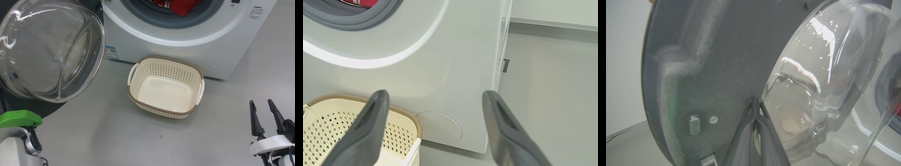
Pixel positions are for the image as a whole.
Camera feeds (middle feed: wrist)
Which one's nearer, the spot at pixel (516,41) or the machine @ (407,46)? the machine @ (407,46)
Please tell me the depth of the spot at pixel (370,34) as seen from the camera. 431 millimeters
Please tell me the depth of the spot at pixel (417,29) as seen from the camera. 399 millimeters
